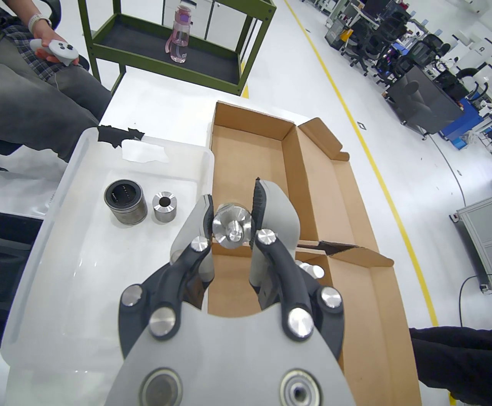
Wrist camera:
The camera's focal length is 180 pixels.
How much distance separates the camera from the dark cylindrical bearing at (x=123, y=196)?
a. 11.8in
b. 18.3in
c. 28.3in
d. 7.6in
a. 11.8in
